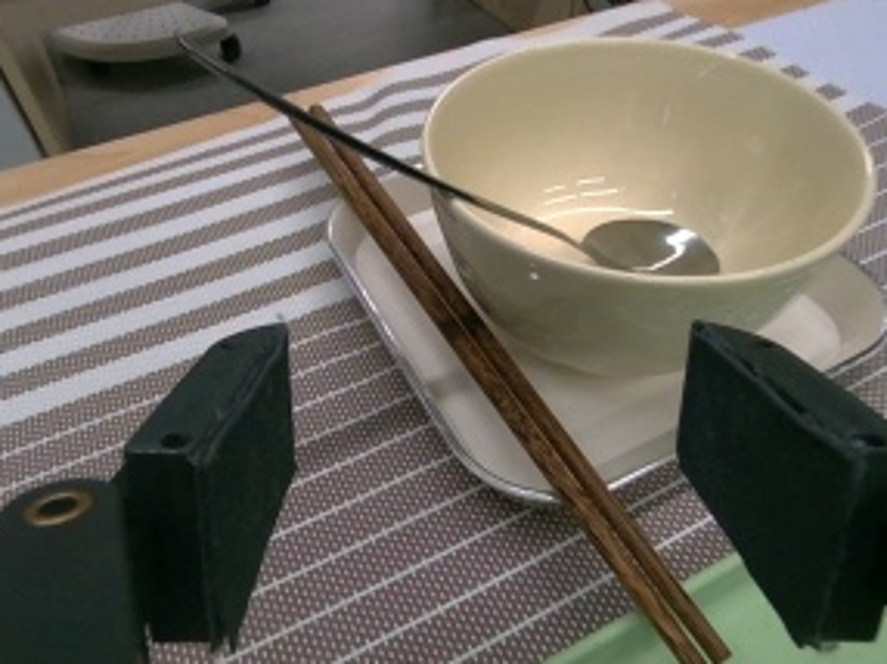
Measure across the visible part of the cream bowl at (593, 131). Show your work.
Real span ≈ 10.6 cm
Edges: (435, 207), (869, 207)
Apparent span = 869 − 435 = 434 px
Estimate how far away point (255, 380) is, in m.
0.090
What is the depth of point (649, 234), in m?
0.232
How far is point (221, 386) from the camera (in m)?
0.086
